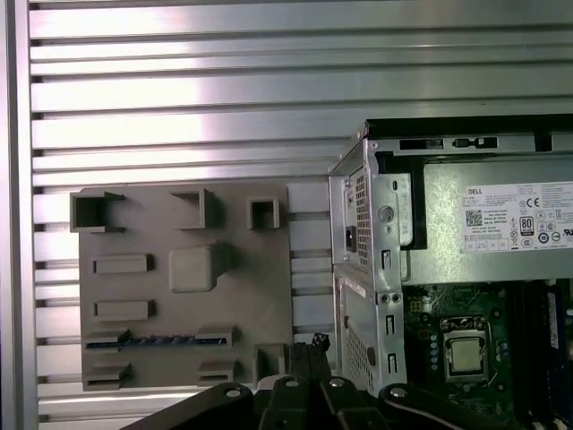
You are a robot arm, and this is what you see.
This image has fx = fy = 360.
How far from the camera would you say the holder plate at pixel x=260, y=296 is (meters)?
0.368 meters
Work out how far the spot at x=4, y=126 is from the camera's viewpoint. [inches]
14.7 inches
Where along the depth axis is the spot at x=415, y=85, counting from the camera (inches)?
15.1 inches
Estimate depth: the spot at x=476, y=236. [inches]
8.7 inches
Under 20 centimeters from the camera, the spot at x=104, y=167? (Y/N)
N
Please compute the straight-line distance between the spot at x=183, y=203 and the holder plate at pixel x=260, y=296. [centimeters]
12.6 centimeters
